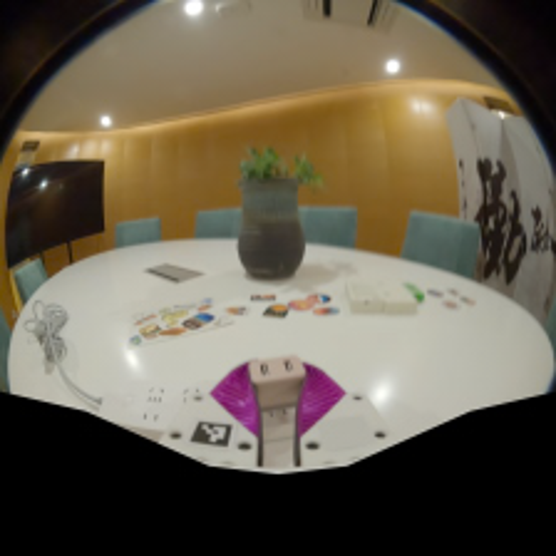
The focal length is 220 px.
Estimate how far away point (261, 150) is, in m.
2.713
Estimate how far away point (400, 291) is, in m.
0.438
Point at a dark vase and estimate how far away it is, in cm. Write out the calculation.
Location: (271, 244)
Edges: (271, 179), (271, 276)
Apparent size = 276 - 179 = 97 px
True size ≈ 26.0 cm
Distance from the camera = focal length × true size / apparent size = 220 × 26.0 / 97 = 59.0 cm
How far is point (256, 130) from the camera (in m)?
2.650
